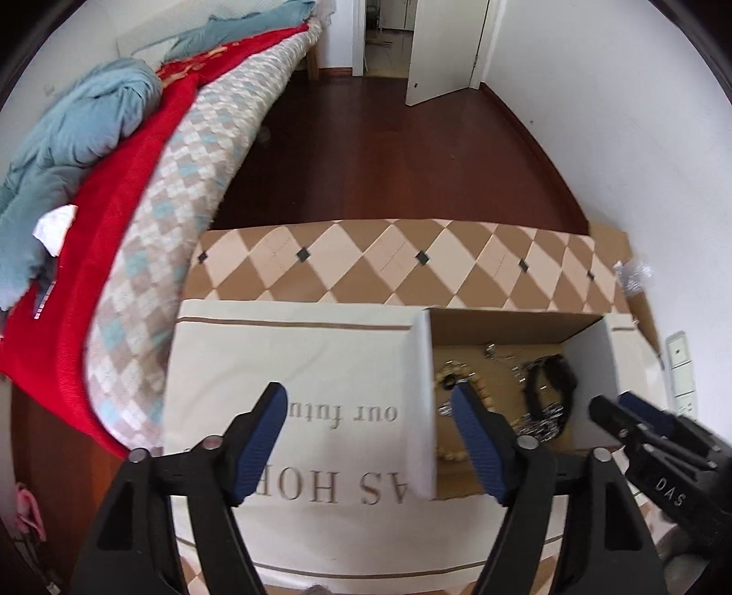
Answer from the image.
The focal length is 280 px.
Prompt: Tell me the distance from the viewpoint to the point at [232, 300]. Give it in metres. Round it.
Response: The point at [232, 300] sits about 0.25 m away.

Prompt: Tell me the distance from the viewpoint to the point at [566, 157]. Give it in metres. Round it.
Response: The point at [566, 157] sits about 0.91 m away.

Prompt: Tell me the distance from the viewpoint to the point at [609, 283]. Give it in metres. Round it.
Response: The point at [609, 283] sits about 0.28 m away.

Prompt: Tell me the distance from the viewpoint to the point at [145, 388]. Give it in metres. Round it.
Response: The point at [145, 388] sits about 0.22 m away.

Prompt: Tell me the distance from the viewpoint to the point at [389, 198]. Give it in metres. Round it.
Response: The point at [389, 198] sits about 0.93 m away.

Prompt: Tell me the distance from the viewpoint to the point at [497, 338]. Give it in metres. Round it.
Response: The point at [497, 338] sits about 0.23 m away.

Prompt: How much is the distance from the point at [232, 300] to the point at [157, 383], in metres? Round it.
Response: roughly 0.14 m

